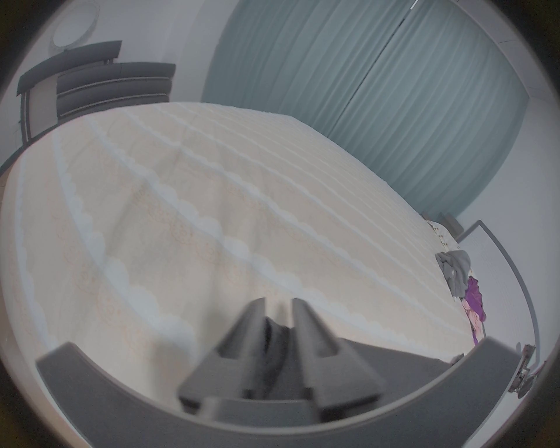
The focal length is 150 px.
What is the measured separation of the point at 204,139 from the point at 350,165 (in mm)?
608

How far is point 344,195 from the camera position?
317 mm

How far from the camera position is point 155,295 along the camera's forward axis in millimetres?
74

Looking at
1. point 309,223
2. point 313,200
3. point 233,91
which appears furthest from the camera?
point 233,91

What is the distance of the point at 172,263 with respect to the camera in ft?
0.303

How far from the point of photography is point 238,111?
0.462 m

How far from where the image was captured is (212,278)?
0.328 ft

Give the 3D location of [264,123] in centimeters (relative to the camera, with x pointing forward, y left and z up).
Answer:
(45.9, 5.3, 34.3)

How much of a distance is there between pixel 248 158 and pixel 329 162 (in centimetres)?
32.6

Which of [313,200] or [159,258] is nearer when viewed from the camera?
[159,258]

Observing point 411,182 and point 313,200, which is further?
point 411,182

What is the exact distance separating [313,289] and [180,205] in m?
0.145

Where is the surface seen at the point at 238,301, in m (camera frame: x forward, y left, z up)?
(0.098, 0.029, -0.055)

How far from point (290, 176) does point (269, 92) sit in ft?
5.013

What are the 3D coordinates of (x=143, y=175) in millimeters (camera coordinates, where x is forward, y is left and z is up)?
(122, 145, 52)

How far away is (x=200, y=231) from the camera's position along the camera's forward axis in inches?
4.66

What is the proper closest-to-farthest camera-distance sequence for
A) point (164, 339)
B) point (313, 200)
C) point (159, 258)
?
point (164, 339)
point (159, 258)
point (313, 200)

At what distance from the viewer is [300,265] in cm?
14.4

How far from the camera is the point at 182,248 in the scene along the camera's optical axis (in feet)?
0.336

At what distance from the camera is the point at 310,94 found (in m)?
1.070

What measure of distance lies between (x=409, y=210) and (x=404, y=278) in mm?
832

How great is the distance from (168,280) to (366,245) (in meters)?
0.257

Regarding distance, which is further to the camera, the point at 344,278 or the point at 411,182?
the point at 411,182
